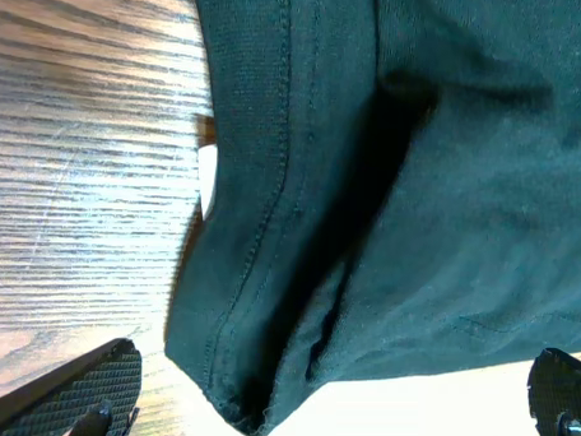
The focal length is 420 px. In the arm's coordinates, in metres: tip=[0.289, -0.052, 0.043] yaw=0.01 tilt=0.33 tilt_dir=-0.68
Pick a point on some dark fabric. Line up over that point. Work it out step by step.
Dark fabric: at (479, 203)
Going straight down, the gripper lands at: (297, 232)
Offset right in the picture ≈ 0.056 m
Offset up in the picture ≈ 0.009 m
Picture right, in the arm's axes = (cos(yaw), sin(yaw)) = (cos(0.01), sin(0.01)) = (1.000, 0.010)
Picture up, in the arm's axes = (-sin(yaw), cos(yaw)) = (-0.010, 1.000)
Move = offset right · picture right + offset up · picture up = 0.056 · (1.000, 0.010) + 0.009 · (-0.010, 1.000) = (0.056, 0.010) m
Goal = tip + move = (0.289, -0.052) + (0.056, 0.010) = (0.345, -0.042) m
Length of the move = √(0.056² + 0.010²) = 0.057 m
Lined up before the move (within 0.02 m)? 0.057 ≥ 0.02, so no
